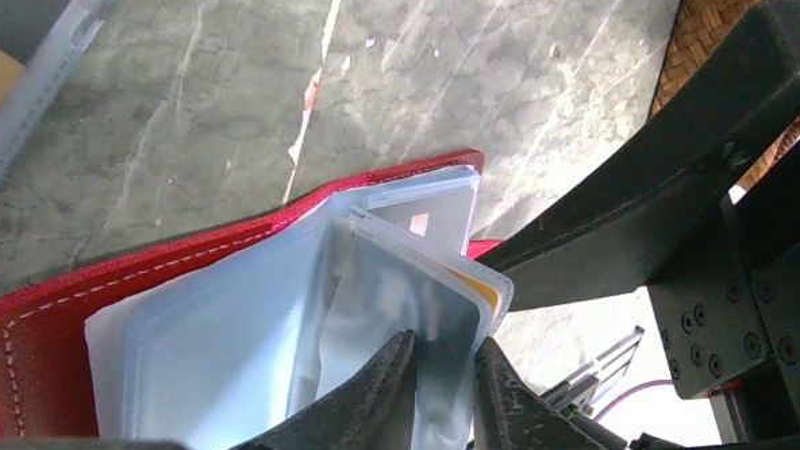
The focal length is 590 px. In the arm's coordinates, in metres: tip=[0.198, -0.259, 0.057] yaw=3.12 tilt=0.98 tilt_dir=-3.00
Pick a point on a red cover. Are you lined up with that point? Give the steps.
Red cover: pixel (29, 327)
Going straight down, the gripper lands at: (362, 300)
Offset right in the image ≈ -0.064 m
Offset up in the image ≈ 0.035 m, ignoring height (the point only appears below the landing spot because of the viewpoint)
Image right, in the arm's axes = (cos(yaw), sin(yaw)) = (cos(3.12), sin(3.12)) = (-1.000, 0.022)
Image up, in the arm's axes = (-sin(yaw), cos(yaw)) = (-0.022, -1.000)
Move = offset right · image right + offset up · image up = -0.064 · (-1.000, 0.022) + 0.035 · (-0.022, -1.000) = (0.063, -0.036) m
New position = tip + move = (0.198, -0.259) + (0.063, -0.036) = (0.261, -0.295) m
Distance to move = √(0.063² + (-0.036)²) = 0.073 m
Lined up (within 0.02 m)? 0.073 ≥ 0.02, so no
